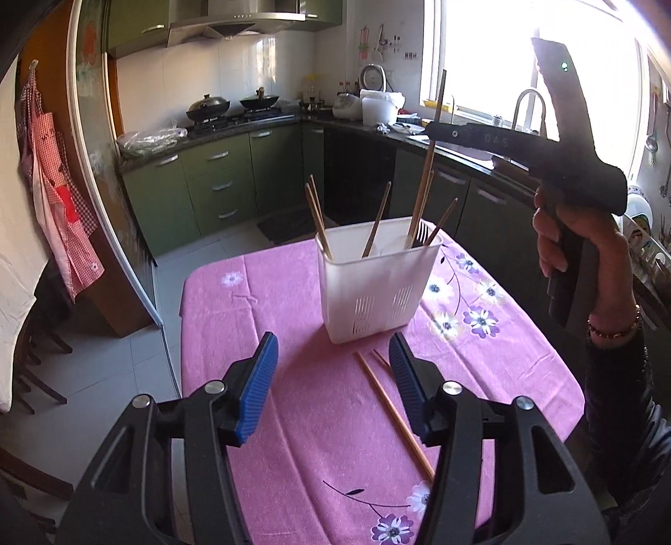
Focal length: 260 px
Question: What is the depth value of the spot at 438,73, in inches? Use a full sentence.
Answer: The spot at 438,73 has a depth from the camera of 49.0 in.

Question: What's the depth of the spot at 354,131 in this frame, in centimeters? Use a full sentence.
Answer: Looking through the camera, the spot at 354,131 is about 124.9 cm away.

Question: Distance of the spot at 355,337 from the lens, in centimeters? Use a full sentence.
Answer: Relative to the camera, the spot at 355,337 sits at a depth of 36.5 cm.

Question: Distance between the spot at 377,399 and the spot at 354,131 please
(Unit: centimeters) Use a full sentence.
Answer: The segment joining the spot at 377,399 and the spot at 354,131 has a length of 133.6 cm.

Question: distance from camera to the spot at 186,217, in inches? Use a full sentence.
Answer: Looking through the camera, the spot at 186,217 is about 60.9 in away.

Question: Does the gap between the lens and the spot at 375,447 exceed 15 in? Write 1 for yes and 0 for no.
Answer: 0

